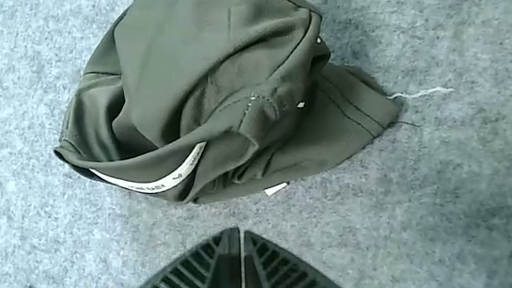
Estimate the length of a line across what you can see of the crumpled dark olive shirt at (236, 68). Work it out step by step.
True size: about 13.3 cm
Opposite edges: (114, 185), (307, 2)
Size in the image = sqrt((307 - 114)^2 + (185 - 2)^2) = 266 px
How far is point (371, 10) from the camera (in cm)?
23.8
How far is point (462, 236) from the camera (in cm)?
20.2
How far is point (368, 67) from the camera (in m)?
0.23
